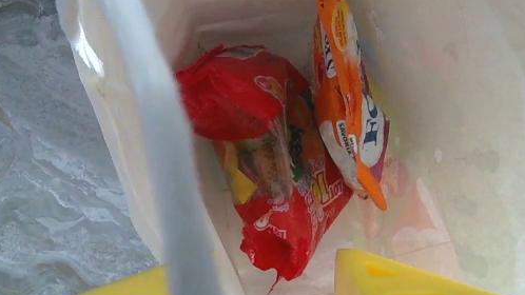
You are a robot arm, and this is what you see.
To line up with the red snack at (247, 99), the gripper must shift left.
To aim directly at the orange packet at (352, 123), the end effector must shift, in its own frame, down.
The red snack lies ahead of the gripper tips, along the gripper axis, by 16.5 centimetres.
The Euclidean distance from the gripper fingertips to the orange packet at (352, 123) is 15.7 centimetres.
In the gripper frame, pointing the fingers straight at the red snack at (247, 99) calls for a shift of 1.7 centimetres left and 2.9 centimetres down.
